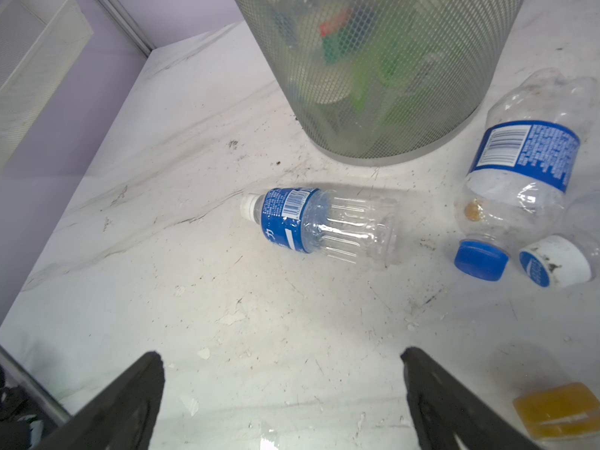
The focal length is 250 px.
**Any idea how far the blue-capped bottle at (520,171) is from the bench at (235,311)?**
28.0 cm

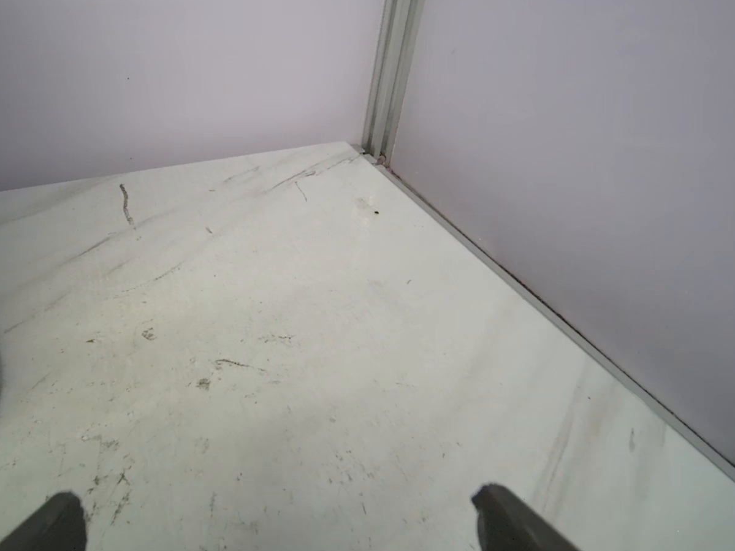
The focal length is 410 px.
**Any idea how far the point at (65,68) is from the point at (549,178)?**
45.2 cm

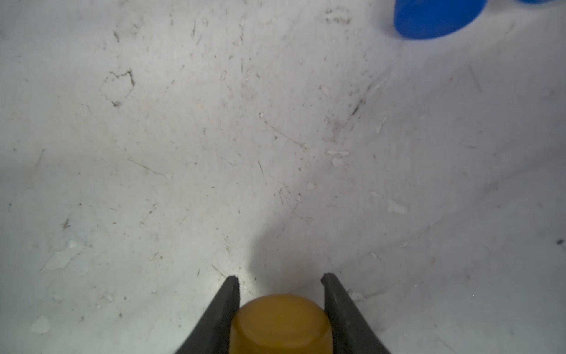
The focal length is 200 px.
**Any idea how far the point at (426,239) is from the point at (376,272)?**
2.8 cm

